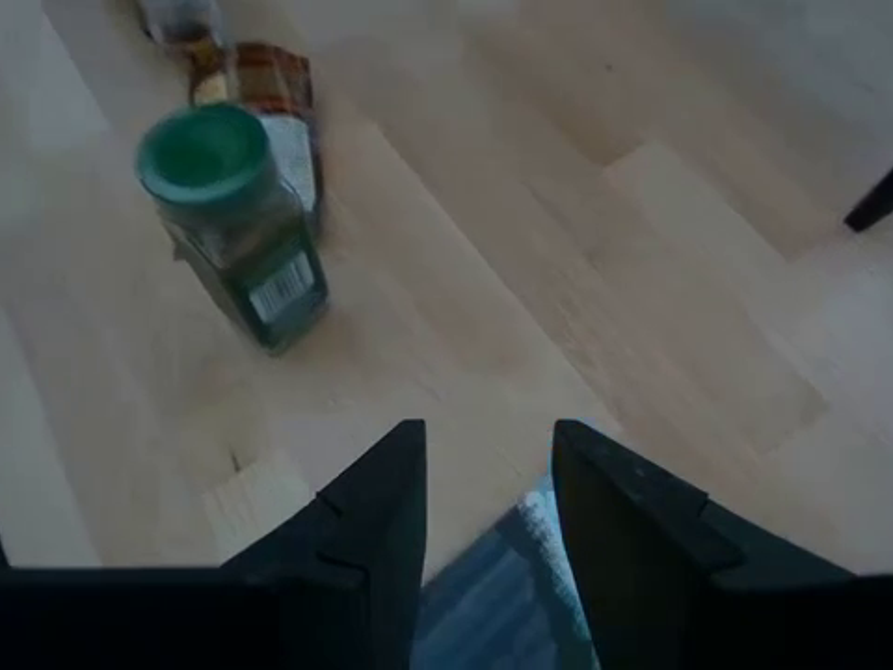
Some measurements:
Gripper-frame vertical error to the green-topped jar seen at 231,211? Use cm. 2.4 centimeters up
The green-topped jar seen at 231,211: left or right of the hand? Left
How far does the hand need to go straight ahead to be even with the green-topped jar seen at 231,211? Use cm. Approximately 11.1 centimeters
